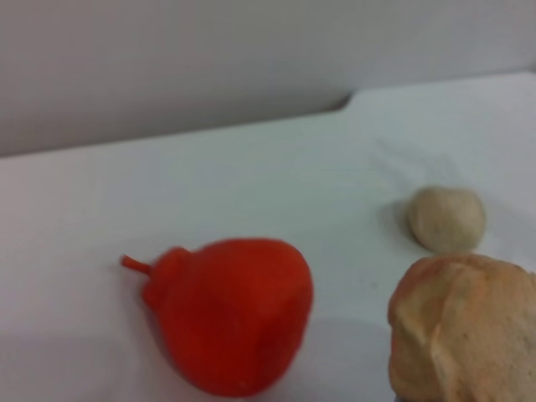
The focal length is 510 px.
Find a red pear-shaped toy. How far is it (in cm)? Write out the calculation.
Position in the image: (230, 314)
Opposite edges: (160, 330), (310, 306)
Apparent size = √((310 - 160)² + (330 - 306)²) = 152 px
Actual size ≈ 7.6 cm
Depth = focal length × actual size / apparent size = 510 × 7.6 / 152 = 25.5 cm
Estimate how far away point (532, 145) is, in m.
0.572
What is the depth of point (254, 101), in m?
0.427
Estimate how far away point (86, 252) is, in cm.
28.4
